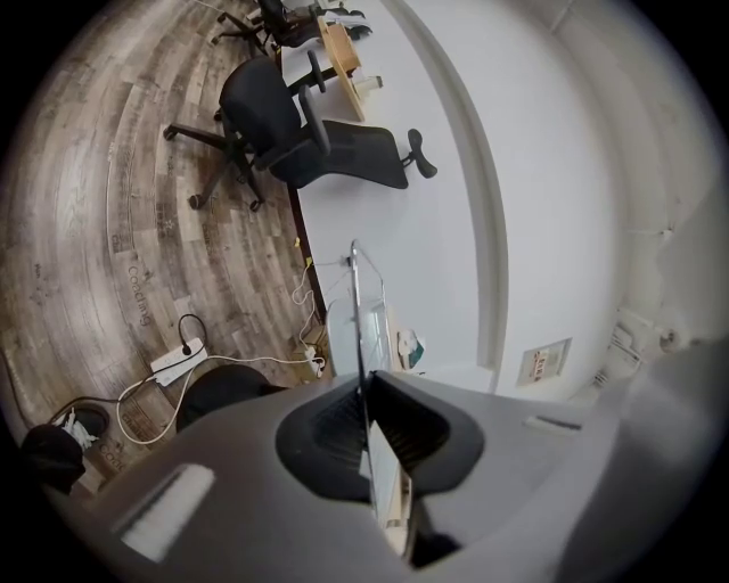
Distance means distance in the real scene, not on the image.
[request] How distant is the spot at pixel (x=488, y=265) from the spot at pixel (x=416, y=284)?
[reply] About 52.8 cm.
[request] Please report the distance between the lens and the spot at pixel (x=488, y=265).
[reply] About 105.0 cm.
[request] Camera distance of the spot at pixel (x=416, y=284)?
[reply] About 118.4 cm.
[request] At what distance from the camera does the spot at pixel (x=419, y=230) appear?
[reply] About 108.2 cm.
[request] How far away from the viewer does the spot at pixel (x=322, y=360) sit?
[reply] About 120.3 cm.
